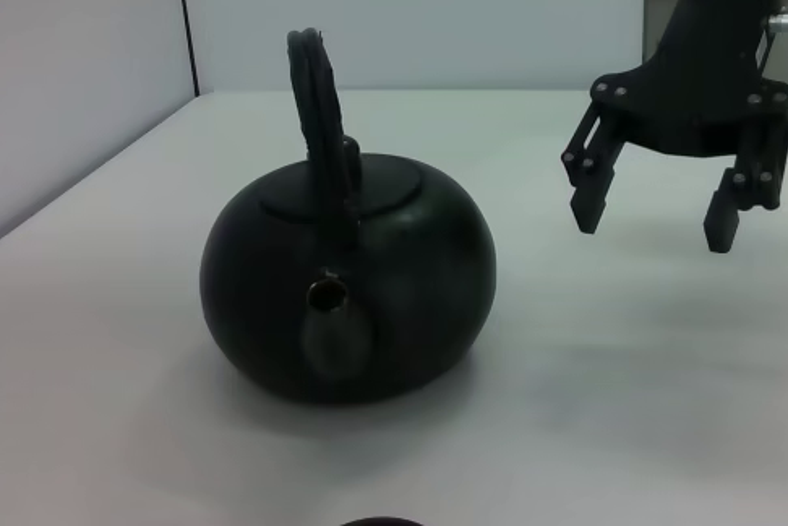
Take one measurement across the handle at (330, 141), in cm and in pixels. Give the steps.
Actual size ≈ 9.0 cm
Edges: (307, 29), (352, 242)
Apparent size = √((352 − 307)² + (242 − 29)²) = 218 px
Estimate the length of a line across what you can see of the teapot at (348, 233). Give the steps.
Actual size ≈ 12.1 cm
Edges: (242, 191), (494, 292)
Apparent size = √((494 − 242)² + (292 − 191)²) = 271 px
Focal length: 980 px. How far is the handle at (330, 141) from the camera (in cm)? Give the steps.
Depth = focal length × actual size / apparent size = 980 × 9.0 / 218 = 40.5 cm
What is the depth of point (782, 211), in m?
0.580
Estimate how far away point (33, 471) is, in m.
0.404
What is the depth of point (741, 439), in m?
0.390
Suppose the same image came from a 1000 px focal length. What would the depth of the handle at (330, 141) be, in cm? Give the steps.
Depth = focal length × actual size / apparent size = 1000 × 9.0 / 218 = 41.3 cm
